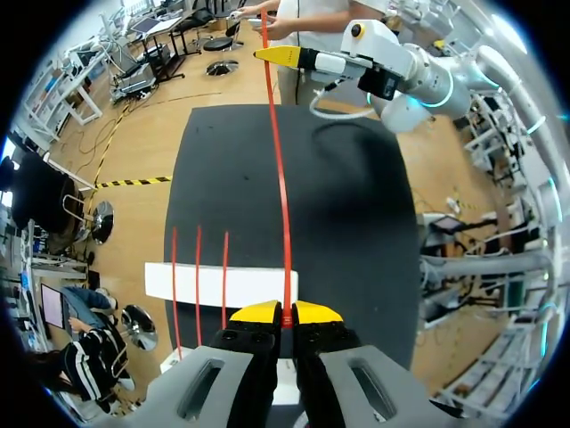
Using depth, how far is the surface at (x=160, y=225) from the surface at (x=175, y=188)? Answer in mm. Digits only.
=> 945
Using depth, how far is the surface at (x=427, y=215) from the surface at (x=189, y=233)? Answer in mm. Digits only.
=> 1324
Using depth, how far is the surface at (x=257, y=65) from the surface at (x=337, y=196)? Answer in mm. Digits only.
=> 2081
Depth of the surface at (x=219, y=168) from the viewer? Answer in mm. Digits only.
=> 433
